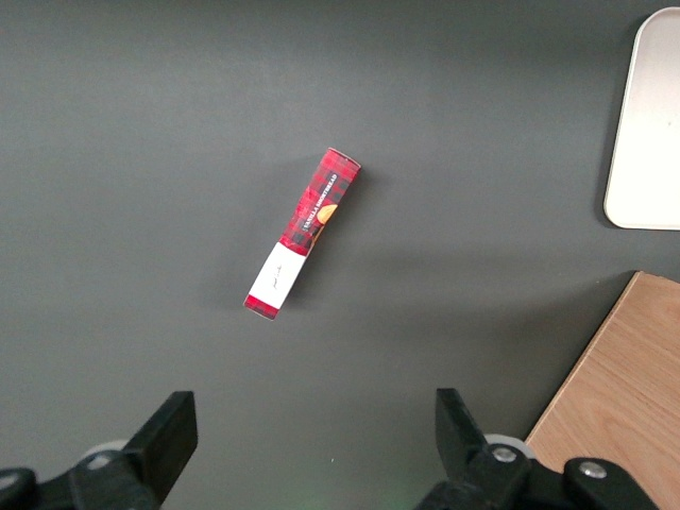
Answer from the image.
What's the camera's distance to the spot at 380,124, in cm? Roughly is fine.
52 centimeters

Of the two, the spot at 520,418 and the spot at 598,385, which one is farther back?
the spot at 520,418

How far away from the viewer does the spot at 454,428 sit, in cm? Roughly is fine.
12 centimeters

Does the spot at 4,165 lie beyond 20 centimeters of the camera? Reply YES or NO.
YES

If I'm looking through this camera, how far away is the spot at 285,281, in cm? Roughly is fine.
50 centimeters

